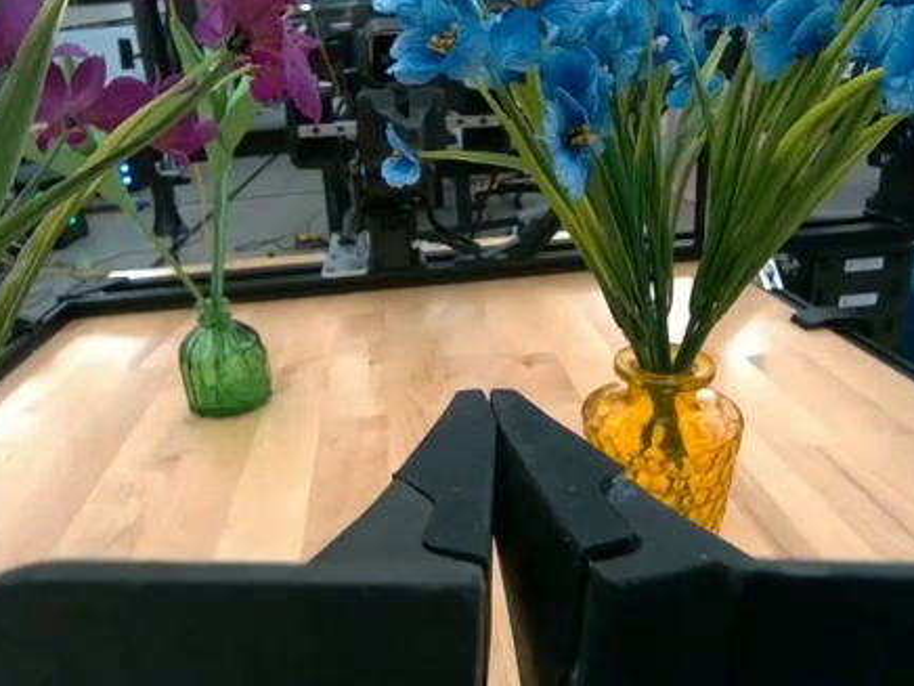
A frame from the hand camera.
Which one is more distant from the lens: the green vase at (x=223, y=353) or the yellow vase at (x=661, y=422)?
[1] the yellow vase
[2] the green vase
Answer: 2
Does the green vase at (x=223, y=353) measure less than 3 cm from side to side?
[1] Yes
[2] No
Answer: 2
